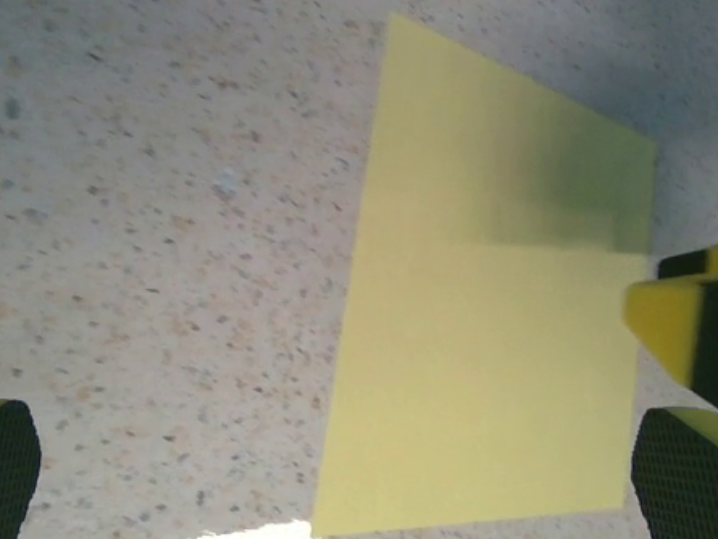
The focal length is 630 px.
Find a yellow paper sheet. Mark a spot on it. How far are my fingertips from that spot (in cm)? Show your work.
Where the fingertips would meet: at (334, 433), depth ≈ 9.3 cm
Yellow paper sheet: at (484, 380), depth ≈ 26.0 cm
Ahead = object depth - fingertip depth = 26.0 - 9.3 = 16.7 cm
Right of the fingertips ≈ 6.5 cm
Down from the fingertips ≈ 3.9 cm
Total distance = √(ahead² + right² + down²) = √(16.7² + 6.5² + 3.9²) = 18.3 cm
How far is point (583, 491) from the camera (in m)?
0.294
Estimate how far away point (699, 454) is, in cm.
7.7
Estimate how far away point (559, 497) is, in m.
0.284
